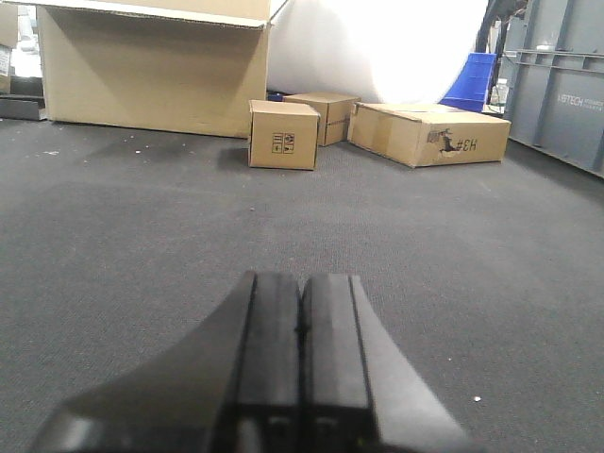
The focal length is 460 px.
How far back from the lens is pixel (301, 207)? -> About 618 mm.
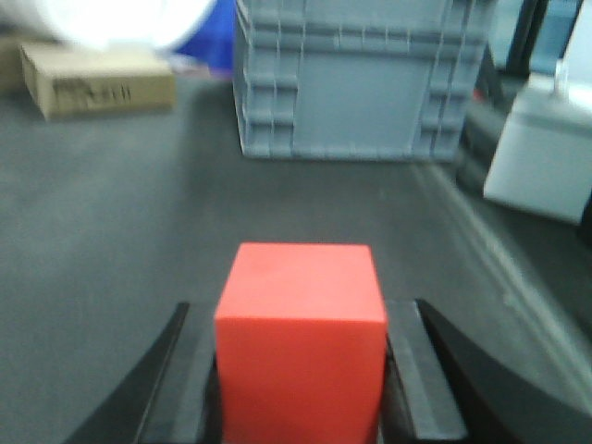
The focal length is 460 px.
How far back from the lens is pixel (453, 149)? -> About 828 mm.
